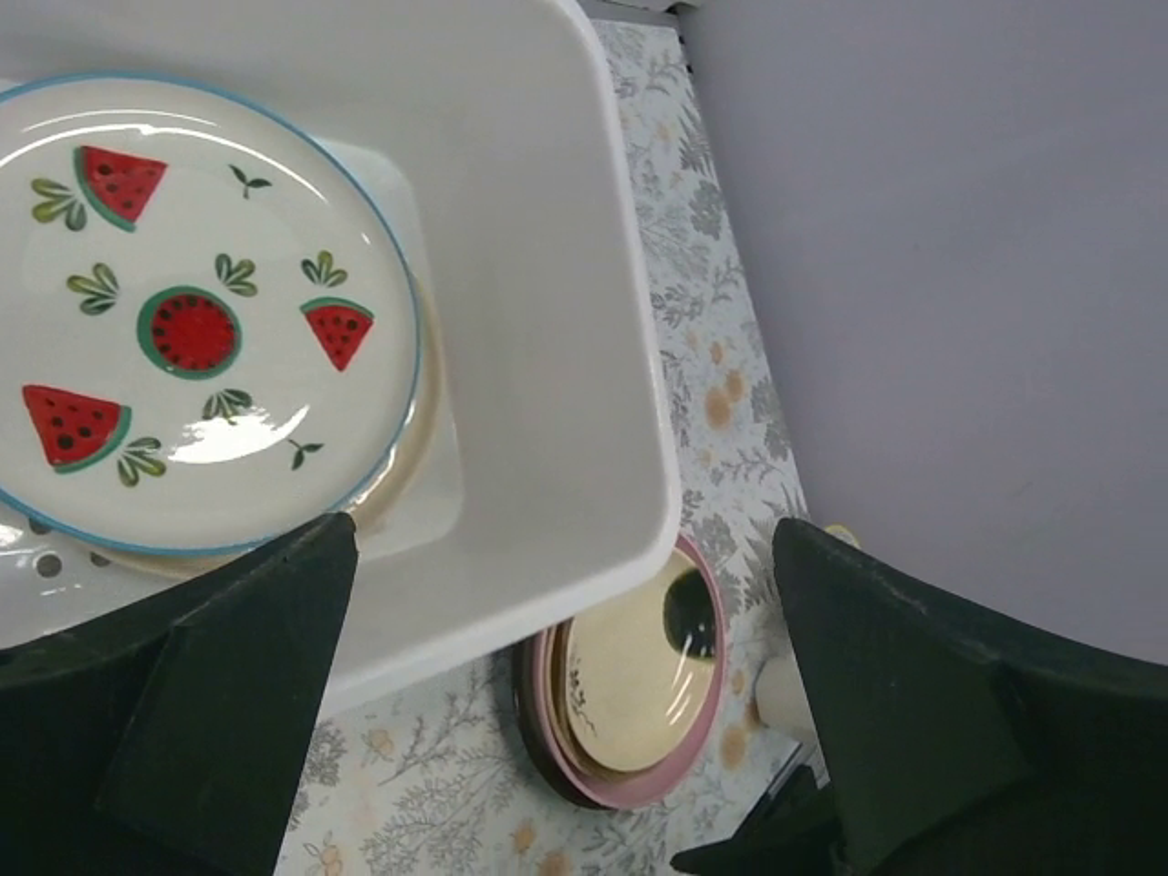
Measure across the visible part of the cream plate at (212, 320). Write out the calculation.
Actual size ~ 20.9 cm
Edges: (210, 92), (210, 553)
Apparent size = 553 - 92 = 461 px
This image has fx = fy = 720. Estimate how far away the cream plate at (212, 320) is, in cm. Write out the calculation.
Depth = focal length * actual size / apparent size = 720 * 20.9 / 461 = 32.6 cm
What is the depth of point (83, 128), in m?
0.291
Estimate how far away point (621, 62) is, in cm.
63.2
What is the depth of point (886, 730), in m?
0.098
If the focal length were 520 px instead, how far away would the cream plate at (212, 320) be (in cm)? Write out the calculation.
Depth = focal length * actual size / apparent size = 520 * 20.9 / 461 = 23.6 cm
